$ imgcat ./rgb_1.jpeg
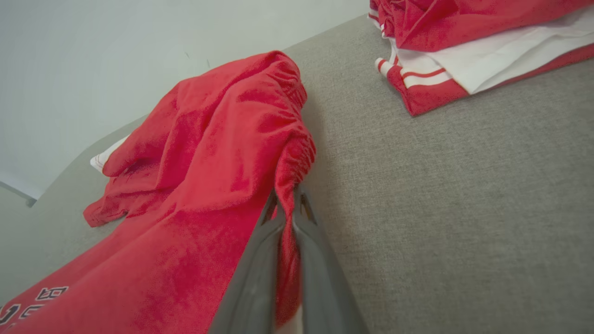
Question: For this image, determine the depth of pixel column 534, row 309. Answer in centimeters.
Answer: 7.7 cm

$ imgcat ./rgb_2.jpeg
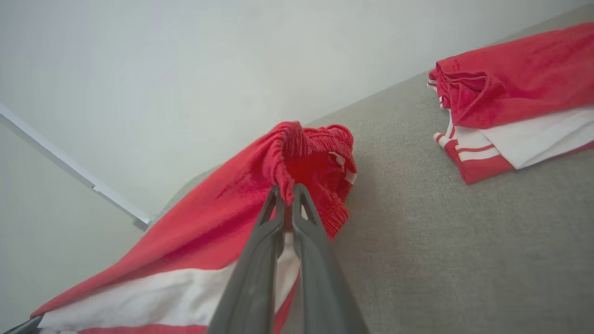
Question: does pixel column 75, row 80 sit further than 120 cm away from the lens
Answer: no

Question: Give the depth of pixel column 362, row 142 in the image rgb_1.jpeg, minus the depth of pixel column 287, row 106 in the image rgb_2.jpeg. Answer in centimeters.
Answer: -45.6 cm

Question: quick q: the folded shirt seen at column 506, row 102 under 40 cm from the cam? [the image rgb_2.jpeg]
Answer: yes

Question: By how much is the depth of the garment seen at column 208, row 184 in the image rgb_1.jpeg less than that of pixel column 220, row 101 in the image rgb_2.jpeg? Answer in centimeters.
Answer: 51.4 cm

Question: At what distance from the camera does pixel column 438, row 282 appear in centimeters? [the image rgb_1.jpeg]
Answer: 9.4 cm

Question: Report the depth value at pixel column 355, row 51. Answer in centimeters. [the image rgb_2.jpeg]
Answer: 48.4 cm

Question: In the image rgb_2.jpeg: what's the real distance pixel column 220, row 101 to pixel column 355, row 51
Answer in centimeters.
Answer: 38.5 cm

